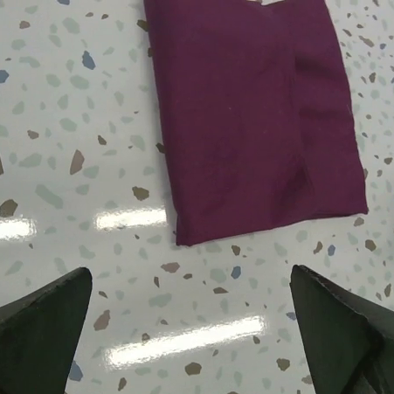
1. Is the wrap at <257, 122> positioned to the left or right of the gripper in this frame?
Right
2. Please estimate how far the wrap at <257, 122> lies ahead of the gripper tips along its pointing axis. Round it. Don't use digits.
Eleven inches
